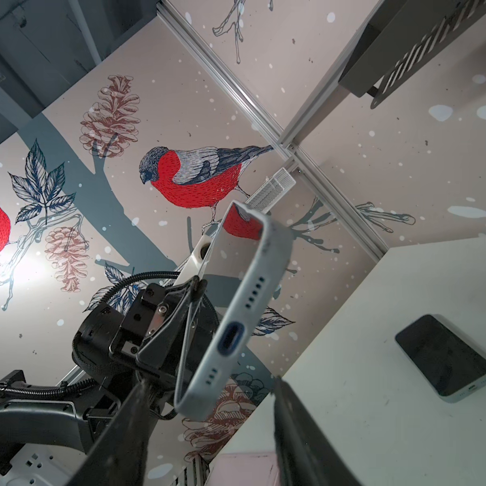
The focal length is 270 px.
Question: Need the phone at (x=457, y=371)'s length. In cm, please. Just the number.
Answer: 13.8

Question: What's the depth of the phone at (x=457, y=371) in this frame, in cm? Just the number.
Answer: 36.5

